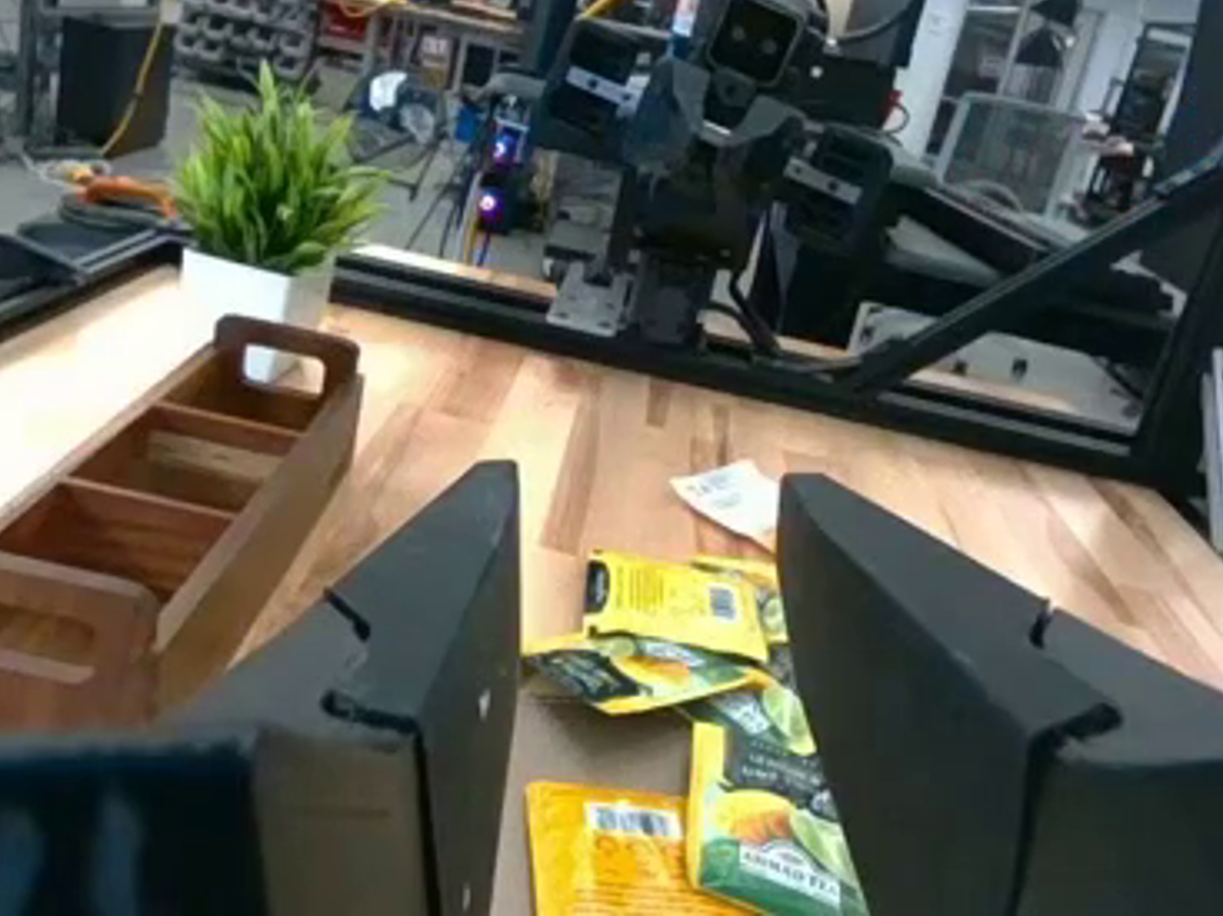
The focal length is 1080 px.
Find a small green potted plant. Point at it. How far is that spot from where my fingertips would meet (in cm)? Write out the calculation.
Where the fingertips would meet: pixel (666, 515), depth ≈ 11.0 cm
Small green potted plant: pixel (271, 194), depth ≈ 62.5 cm
Forward = object depth - fingertip depth = 62.5 - 11.0 = 51.5 cm
Right of the fingertips ≈ -18.0 cm
Down from the fingertips ≈ -9.5 cm
Total distance = √(forward² + right² + down²) = √(51.5² + (-18.0)² + (-9.5)²) = 55.4 cm
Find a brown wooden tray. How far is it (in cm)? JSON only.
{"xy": [71, 621], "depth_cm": 31.4}
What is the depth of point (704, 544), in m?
0.575
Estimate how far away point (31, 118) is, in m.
4.107
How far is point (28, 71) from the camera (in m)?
4.069
